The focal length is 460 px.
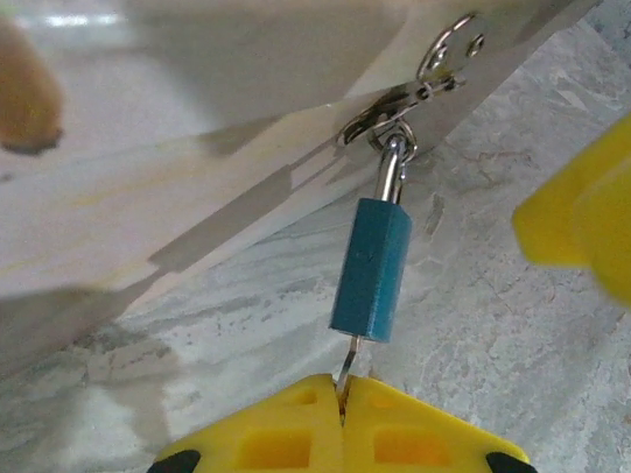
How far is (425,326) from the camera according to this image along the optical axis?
0.488 ft

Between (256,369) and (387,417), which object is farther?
(256,369)

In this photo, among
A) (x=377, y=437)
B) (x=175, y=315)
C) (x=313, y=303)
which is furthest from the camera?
(x=313, y=303)

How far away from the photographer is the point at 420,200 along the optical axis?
18.1 cm

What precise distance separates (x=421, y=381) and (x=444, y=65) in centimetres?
9.3

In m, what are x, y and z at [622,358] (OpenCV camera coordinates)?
(0.137, 0.054, 0.196)

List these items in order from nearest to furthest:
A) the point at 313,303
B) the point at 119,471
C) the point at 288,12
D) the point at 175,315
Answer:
the point at 288,12
the point at 119,471
the point at 175,315
the point at 313,303

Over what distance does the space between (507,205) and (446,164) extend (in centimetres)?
3.8

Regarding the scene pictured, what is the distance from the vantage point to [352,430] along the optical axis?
6.9 centimetres

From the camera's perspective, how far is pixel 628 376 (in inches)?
7.57

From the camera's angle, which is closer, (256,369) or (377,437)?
(377,437)

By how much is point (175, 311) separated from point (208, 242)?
0.023m

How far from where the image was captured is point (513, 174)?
0.231 metres

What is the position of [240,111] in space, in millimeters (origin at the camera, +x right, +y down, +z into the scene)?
(-8, -14, 52)

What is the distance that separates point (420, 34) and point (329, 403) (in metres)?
0.061

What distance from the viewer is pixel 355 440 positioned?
0.218 ft

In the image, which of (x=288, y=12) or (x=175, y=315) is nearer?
(x=288, y=12)

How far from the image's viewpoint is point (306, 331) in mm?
127

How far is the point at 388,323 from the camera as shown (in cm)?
8.8

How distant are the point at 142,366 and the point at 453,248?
0.395 ft

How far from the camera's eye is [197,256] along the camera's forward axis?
0.104m

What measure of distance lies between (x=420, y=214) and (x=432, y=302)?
37 millimetres

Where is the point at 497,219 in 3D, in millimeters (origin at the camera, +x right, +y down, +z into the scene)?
(82, -8, 203)
